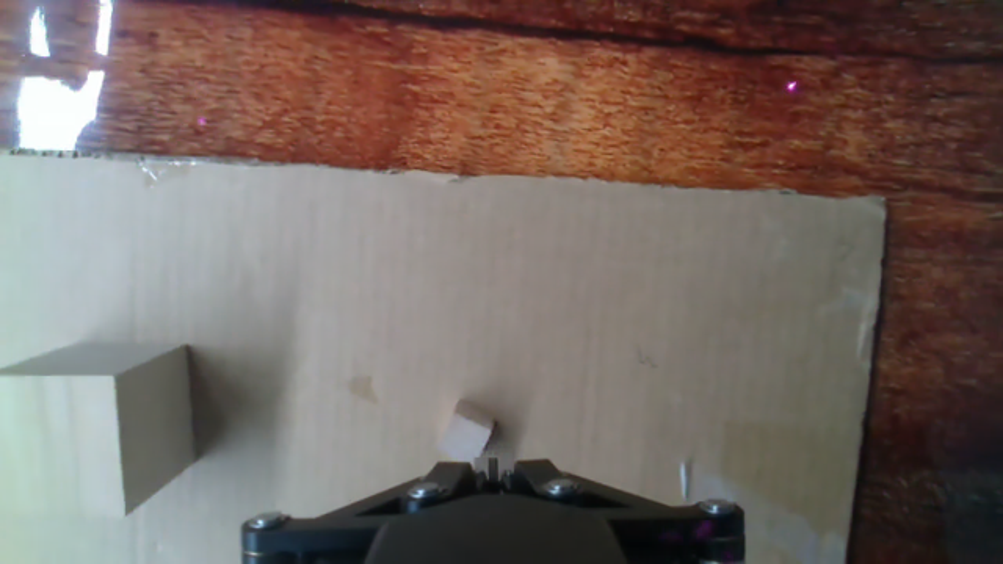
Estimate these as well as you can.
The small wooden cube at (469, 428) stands 0.022 meters high.
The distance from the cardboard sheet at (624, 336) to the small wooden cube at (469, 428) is 0.086 meters.
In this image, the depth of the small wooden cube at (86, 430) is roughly 0.292 meters.
